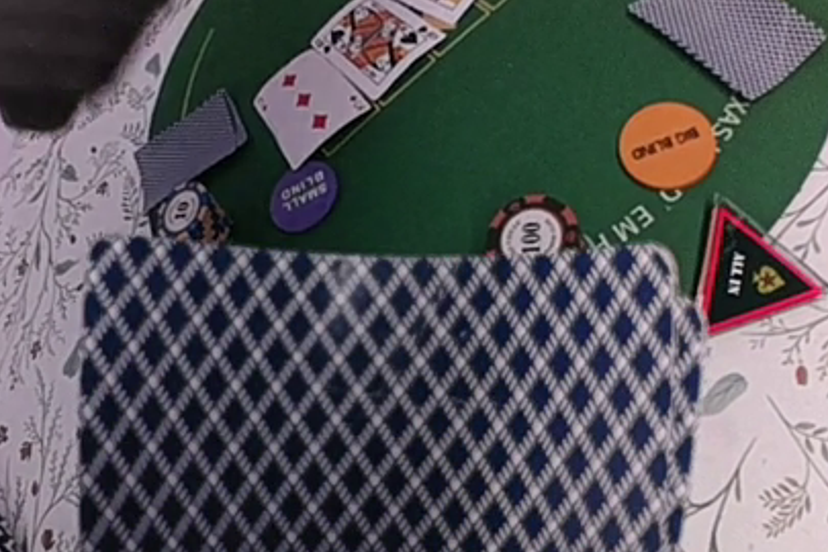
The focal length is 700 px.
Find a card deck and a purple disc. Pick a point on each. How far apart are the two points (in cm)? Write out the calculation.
Card deck: pixel (307, 103), depth ≈ 43.2 cm
Purple disc: pixel (303, 201), depth ≈ 40.6 cm
Offset across the image ≈ 6.8 cm
Depth offset = 43.2 - 40.6 = 2.6 cm
Total distance = √(offset across the image² + depth offset²) = √(6.8² + 2.6²) = 7.3 cm
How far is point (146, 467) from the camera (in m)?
0.06
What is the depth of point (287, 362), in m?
0.06
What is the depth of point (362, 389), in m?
0.06
